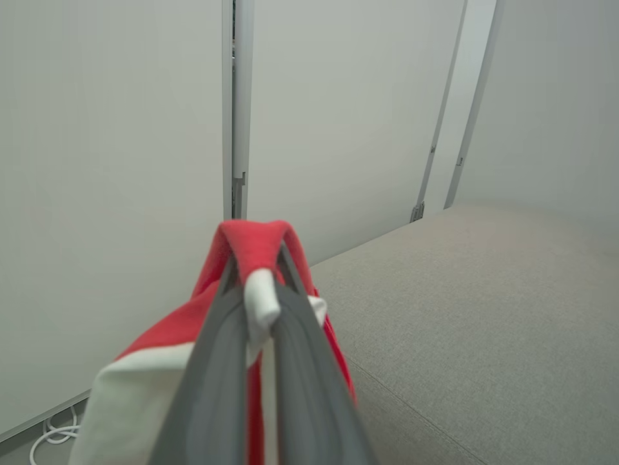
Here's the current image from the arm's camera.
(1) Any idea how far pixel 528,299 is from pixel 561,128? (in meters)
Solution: 0.896 meters
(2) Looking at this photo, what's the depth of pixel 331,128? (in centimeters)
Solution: 94.2 centimeters
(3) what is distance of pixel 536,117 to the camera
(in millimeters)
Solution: 1214 millimeters
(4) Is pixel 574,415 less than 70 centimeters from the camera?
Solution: yep
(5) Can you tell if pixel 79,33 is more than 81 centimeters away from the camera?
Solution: nope
